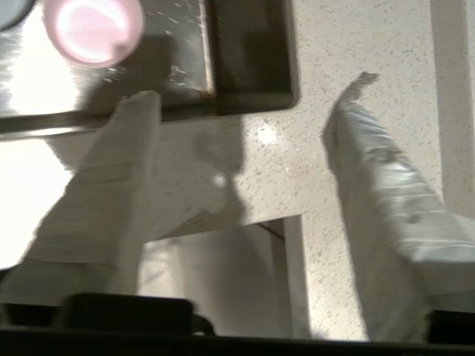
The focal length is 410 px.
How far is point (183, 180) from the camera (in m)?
0.353
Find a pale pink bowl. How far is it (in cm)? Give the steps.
Position in the image: (94, 22)
Opposite edges: (43, 18), (143, 18)
Size in the image = 143 - 43 = 100 px
Physical size: about 12.9 cm
Distance from the camera = focal length * physical size / size in the image = 410 * 12.9 / 100 = 52.9 cm
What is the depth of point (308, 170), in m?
0.381
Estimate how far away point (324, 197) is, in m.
0.384
